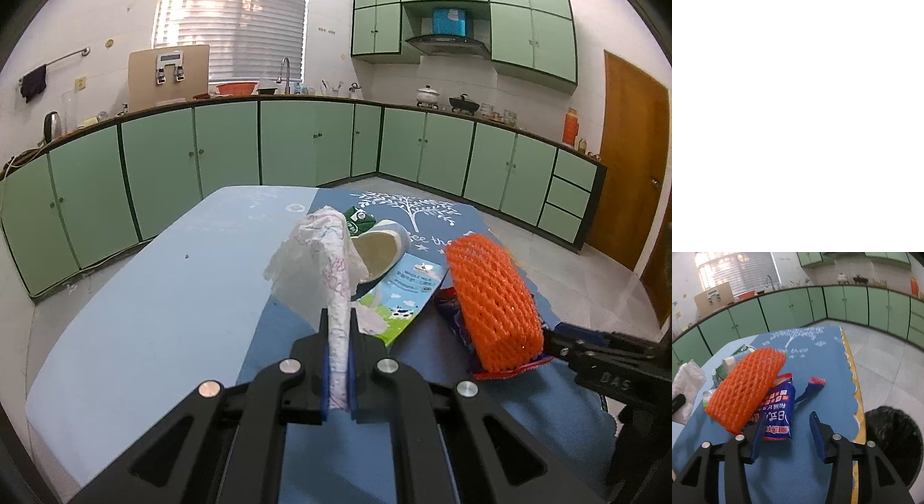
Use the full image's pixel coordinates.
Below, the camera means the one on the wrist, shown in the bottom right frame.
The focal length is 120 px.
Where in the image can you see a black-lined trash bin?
(894, 443)

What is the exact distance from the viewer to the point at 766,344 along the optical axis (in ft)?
1.241

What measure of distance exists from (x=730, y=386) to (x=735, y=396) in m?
0.013

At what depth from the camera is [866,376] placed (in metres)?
0.886

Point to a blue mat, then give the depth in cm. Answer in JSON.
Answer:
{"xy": [822, 360], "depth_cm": 24.7}

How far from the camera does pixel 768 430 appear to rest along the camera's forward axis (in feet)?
0.339

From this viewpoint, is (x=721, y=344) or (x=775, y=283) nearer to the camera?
(x=721, y=344)

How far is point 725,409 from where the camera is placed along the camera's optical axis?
0.317ft

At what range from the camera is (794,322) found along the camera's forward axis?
185.0 cm

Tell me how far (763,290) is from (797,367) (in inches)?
67.36

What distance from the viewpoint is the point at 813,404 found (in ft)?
0.560

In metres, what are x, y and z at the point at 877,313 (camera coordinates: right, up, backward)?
(1.301, 1.055, -1.392)

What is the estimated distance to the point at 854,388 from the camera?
18.3 cm

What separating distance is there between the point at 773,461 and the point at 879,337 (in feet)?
6.329

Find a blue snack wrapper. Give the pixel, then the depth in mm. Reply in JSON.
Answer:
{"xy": [779, 412], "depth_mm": 108}

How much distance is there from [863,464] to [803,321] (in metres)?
2.184

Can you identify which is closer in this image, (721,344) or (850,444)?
(850,444)

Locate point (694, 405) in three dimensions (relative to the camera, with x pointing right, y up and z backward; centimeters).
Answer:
(-26.5, -6.6, -21.3)

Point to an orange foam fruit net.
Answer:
(747,387)

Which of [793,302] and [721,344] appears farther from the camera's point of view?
[793,302]

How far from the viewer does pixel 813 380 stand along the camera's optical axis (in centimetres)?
19.1
